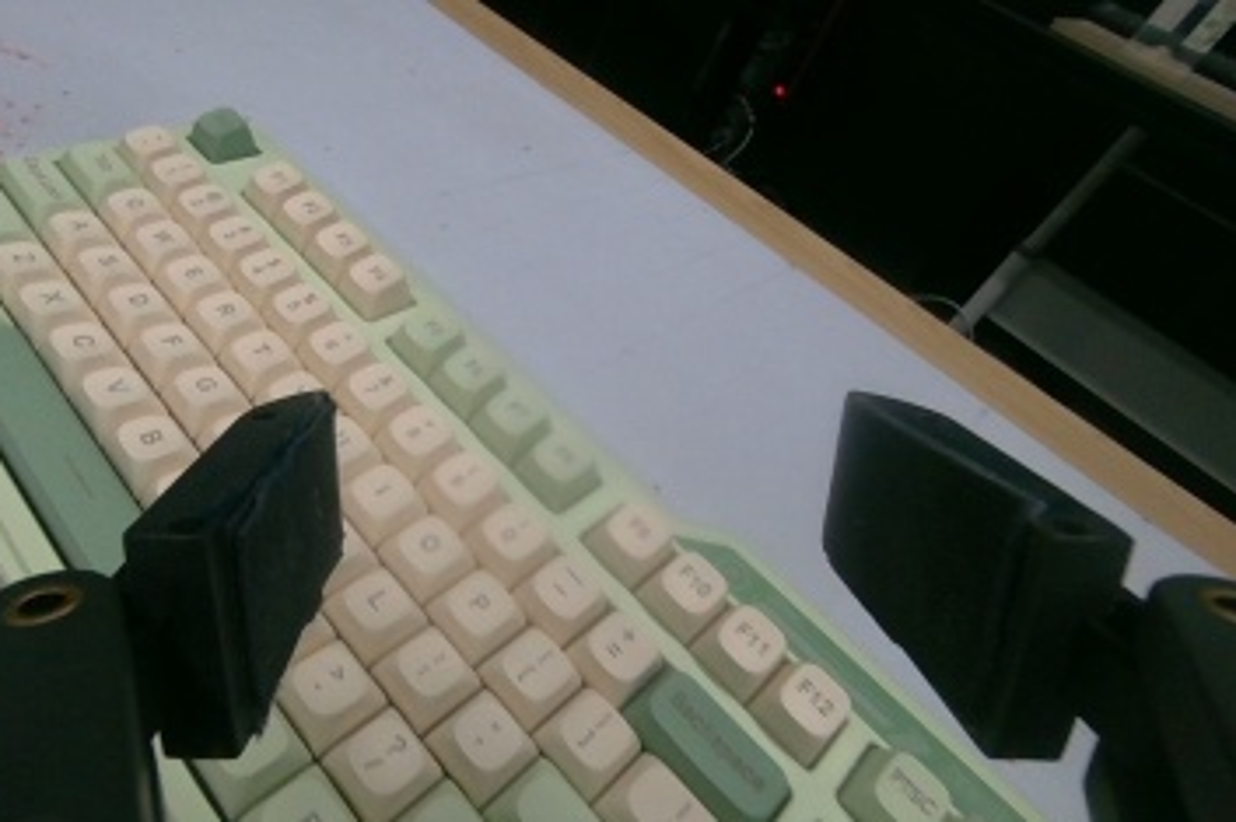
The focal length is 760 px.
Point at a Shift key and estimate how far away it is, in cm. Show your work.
Pixel: (688, 725)
Edge pixels: (684, 780), (736, 728)
Apparent size = √((736 - 684)² + (780 - 728)²) = 74 px
Physical size ≈ 1.6 cm
Distance = focal length · physical size / apparent size = 760 · 1.6 / 74 = 16.4 cm
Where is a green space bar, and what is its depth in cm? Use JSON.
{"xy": [75, 487], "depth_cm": 17.0}
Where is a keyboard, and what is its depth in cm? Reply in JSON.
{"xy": [568, 676], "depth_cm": 16.9}
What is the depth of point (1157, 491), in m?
0.383
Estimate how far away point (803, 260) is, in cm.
46.0
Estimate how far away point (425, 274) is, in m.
0.312
